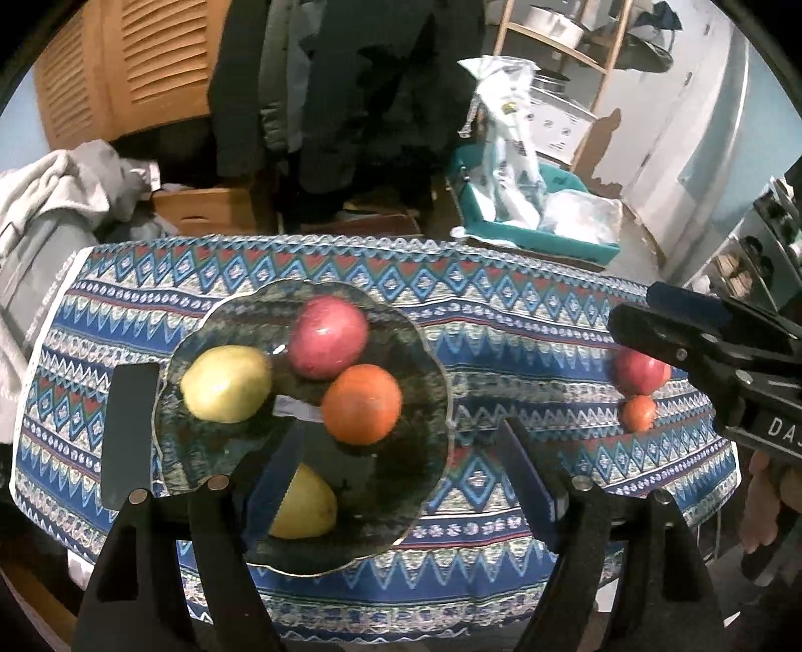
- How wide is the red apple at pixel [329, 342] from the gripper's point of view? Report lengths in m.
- It measures about 0.058 m.
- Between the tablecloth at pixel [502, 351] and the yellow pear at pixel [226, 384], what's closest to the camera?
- The yellow pear is in front.
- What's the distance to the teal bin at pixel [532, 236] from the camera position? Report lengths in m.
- 0.468 m or so.
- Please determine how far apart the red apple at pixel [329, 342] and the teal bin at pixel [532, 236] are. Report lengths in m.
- 0.408 m
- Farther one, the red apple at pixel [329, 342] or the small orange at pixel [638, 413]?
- The small orange, by depth.
